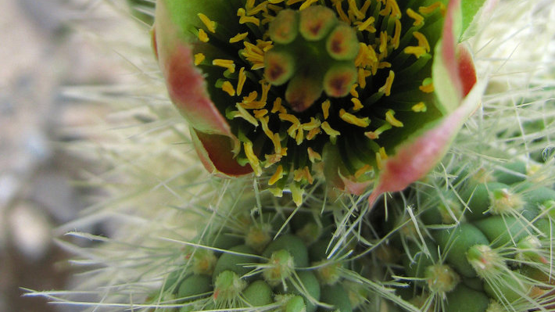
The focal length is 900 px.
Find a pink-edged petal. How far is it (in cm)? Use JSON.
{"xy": [430, 139], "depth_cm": 7.4}
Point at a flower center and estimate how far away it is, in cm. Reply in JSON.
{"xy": [322, 48], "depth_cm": 8.6}
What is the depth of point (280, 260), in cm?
9.1
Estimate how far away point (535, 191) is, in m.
0.095
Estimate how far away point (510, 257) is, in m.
0.092
